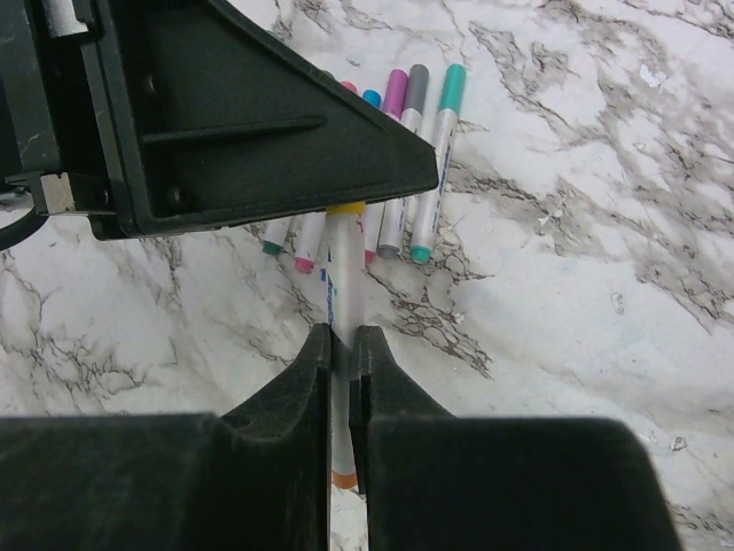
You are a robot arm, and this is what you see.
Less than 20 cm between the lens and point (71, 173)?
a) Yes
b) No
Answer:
a
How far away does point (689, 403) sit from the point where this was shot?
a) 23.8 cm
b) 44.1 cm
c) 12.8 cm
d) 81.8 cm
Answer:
a
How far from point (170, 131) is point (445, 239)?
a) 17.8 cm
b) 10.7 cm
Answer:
a
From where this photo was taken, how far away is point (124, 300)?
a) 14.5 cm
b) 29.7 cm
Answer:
b
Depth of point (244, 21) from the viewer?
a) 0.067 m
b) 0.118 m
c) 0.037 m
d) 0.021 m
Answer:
b
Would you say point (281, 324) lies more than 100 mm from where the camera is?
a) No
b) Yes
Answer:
b
